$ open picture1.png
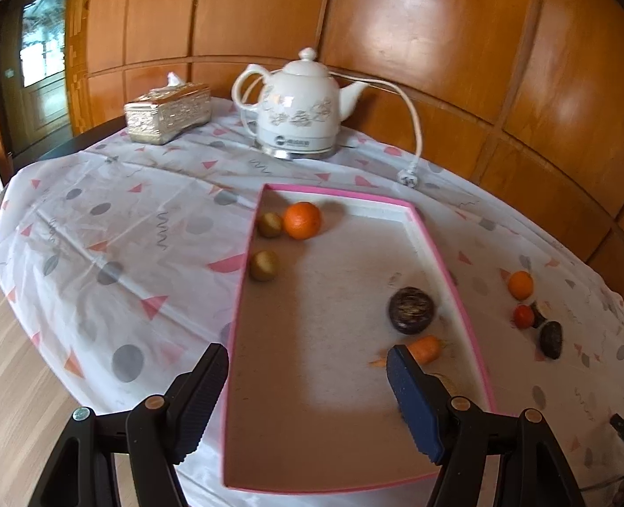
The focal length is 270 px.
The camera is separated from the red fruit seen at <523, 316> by 245mm.
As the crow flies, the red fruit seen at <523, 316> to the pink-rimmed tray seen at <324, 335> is 246mm.
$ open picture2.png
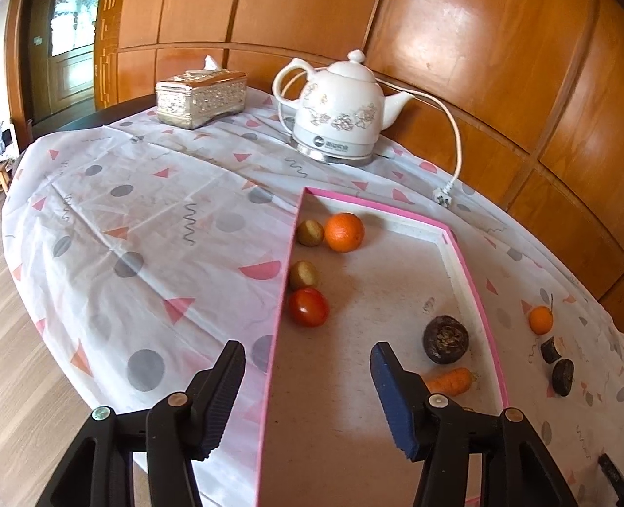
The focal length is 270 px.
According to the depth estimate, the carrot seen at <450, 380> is 170mm from the camera.
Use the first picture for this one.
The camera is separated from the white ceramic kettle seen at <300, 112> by 387mm.
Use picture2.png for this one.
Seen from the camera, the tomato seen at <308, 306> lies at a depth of 187mm.
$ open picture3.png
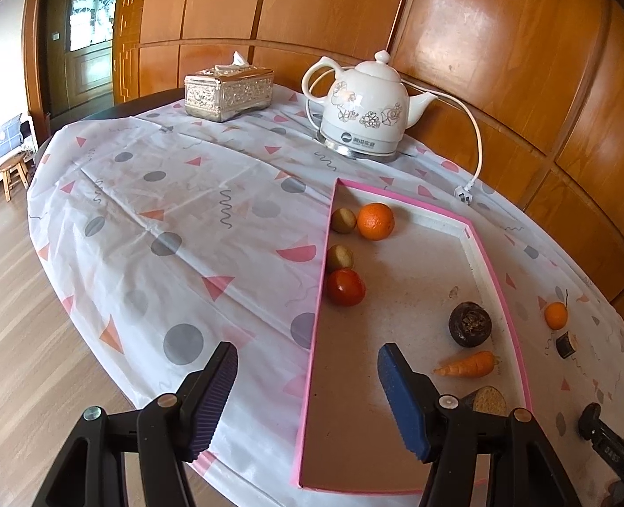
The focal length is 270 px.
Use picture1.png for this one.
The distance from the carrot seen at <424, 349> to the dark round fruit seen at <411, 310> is 36mm.
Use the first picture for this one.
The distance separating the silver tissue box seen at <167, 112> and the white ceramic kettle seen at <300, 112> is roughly 266mm.
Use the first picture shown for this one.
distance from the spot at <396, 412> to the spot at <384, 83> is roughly 505mm
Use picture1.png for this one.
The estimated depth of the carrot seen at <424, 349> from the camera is 185mm.
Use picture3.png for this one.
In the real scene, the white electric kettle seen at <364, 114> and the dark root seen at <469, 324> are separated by 337mm, point to point.
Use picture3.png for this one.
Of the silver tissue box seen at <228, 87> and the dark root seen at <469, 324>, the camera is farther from the silver tissue box.
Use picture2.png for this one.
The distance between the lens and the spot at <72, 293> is 168mm.
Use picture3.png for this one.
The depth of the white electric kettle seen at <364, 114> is 382mm.
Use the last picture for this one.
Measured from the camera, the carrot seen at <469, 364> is 175mm away.
